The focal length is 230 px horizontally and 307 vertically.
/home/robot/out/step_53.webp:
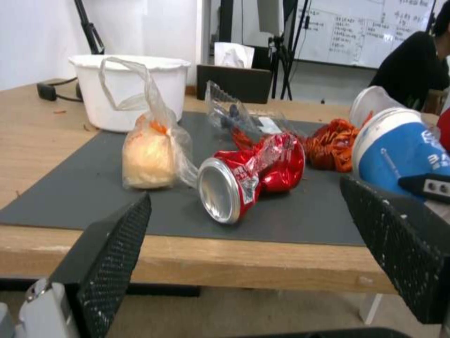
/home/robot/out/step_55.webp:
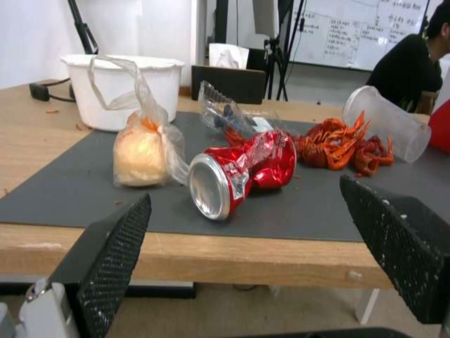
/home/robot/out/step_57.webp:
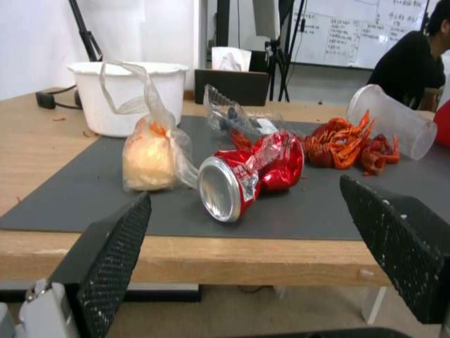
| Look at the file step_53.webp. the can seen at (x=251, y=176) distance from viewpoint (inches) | 9.0 |
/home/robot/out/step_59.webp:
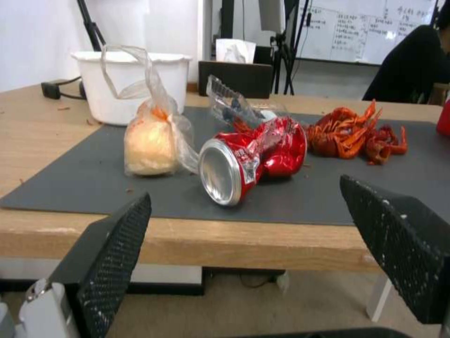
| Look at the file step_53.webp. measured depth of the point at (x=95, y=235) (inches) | 3.3 |
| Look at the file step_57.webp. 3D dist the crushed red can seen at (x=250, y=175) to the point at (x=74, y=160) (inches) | 10.7 |
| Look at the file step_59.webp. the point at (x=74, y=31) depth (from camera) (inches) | 28.5 |
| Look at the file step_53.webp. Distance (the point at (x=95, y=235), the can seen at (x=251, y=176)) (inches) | 6.5 |
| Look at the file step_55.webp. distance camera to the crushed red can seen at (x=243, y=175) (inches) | 9.0 |
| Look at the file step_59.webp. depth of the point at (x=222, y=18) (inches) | 34.3 |
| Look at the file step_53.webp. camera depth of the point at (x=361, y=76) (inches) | 106.1 |
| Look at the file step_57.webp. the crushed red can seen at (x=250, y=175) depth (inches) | 9.1 |
